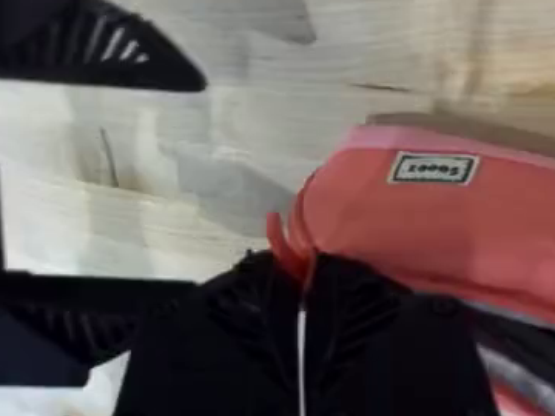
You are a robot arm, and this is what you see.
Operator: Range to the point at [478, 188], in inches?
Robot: 9.2 inches
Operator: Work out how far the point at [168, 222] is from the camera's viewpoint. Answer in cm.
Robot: 41.7 centimetres
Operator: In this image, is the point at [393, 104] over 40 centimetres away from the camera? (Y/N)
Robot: N
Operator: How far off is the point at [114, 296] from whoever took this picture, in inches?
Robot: 10.4 inches
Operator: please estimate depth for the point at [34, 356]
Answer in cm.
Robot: 25.0 centimetres
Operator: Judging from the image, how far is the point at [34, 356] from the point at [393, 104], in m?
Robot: 0.211 metres
